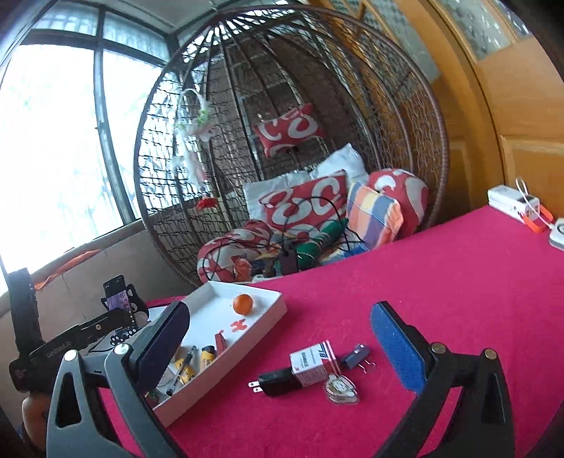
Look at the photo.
Operator: what is distance of the red-and-white box to the camera
(Unit: mm) Roughly is fine.
Robot: 203 millimeters
Operator: Where in the image do you see a black plug, and how far from the camera (in mm)?
Robot: 279,382, 202 millimeters
